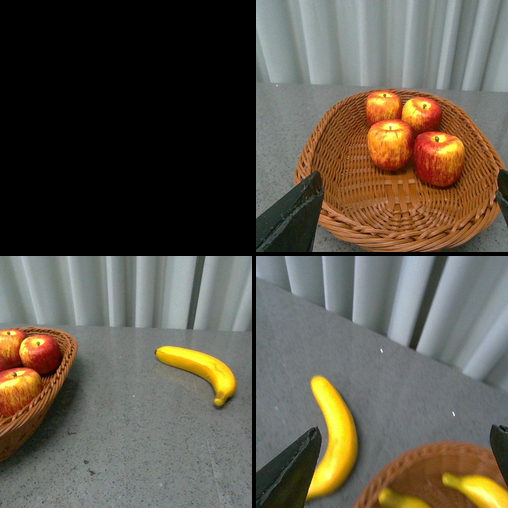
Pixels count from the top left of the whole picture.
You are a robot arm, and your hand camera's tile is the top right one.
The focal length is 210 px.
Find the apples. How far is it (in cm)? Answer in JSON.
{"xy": [437, 158], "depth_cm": 25.1}
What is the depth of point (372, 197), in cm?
25.9
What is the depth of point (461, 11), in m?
0.558
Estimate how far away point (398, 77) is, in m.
0.665
